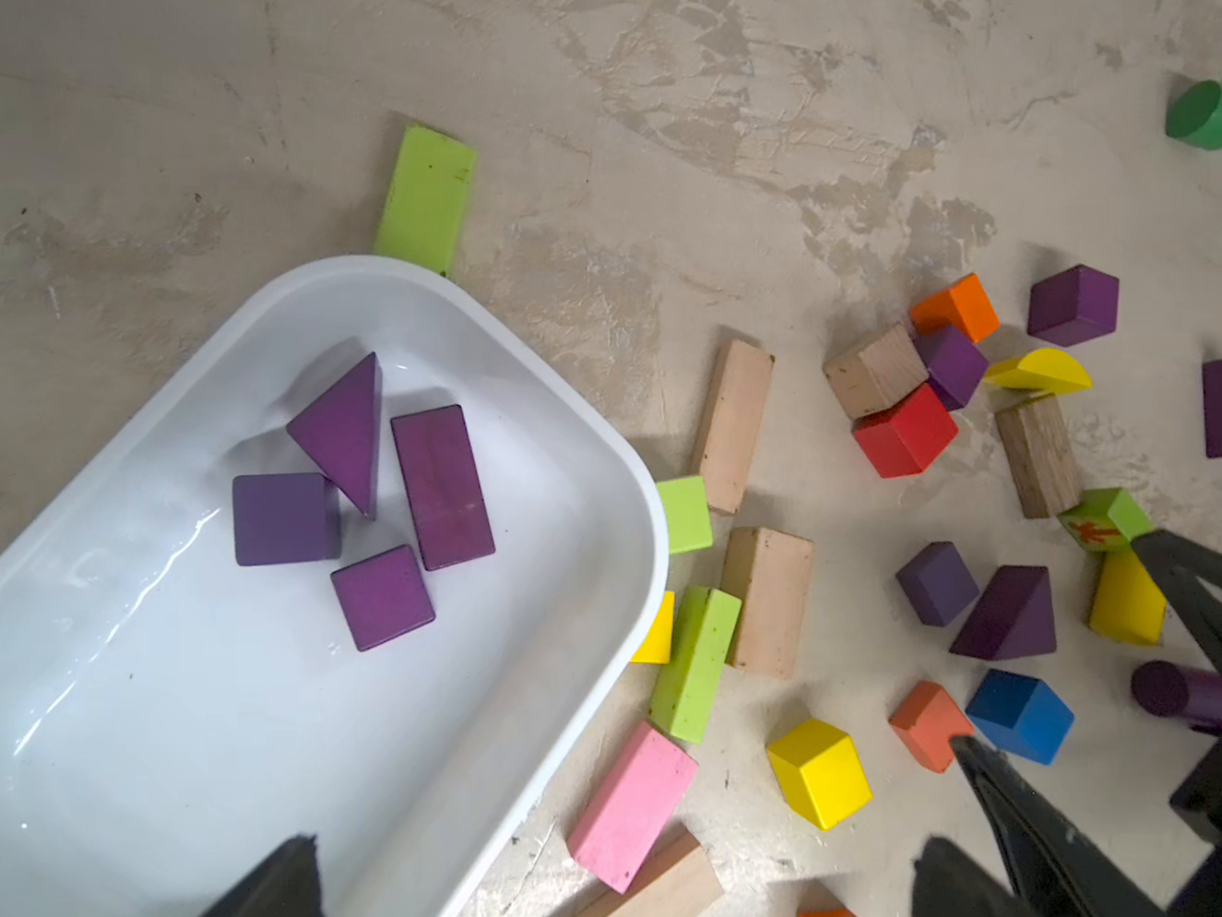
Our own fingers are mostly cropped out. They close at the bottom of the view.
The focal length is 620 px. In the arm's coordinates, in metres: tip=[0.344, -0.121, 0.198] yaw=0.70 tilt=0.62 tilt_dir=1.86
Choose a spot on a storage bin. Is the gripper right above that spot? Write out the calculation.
Storage bin: pixel (100, 744)
Spot straight below the gripper: (507, 682)
Error right in the image ≈ -0.144 m
Error up in the image ≈ -0.014 m
Image right, in the arm's axes = (cos(yaw), sin(yaw)) = (cos(0.70), sin(0.70)) = (0.765, 0.644)
Image up, in the arm's axes = (-sin(yaw), cos(yaw)) = (-0.644, 0.765)
Move = error right × image right + error up × image up = -0.144 × (0.765, 0.644) + (-0.014) × (-0.644, 0.765) = (-0.101, -0.103) m
Goal = tip + move = (0.344, -0.121) + (-0.101, -0.103) = (0.243, -0.224) m
Length of the move = √((-0.101)² + (-0.103)²) = 0.144 m
Lined up (within 0.02 m)? 0.144 ≥ 0.02, so no
